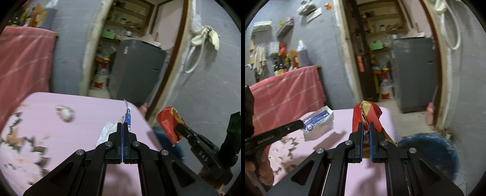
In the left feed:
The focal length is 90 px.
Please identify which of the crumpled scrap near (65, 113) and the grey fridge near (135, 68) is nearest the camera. The crumpled scrap
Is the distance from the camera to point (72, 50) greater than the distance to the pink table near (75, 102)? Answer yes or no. Yes
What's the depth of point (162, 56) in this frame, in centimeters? Roughly 96.7 centimeters
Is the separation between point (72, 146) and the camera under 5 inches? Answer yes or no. No
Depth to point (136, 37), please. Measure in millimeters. Roughly 1526 millimeters
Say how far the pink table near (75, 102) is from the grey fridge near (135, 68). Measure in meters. Roughly 0.843 meters
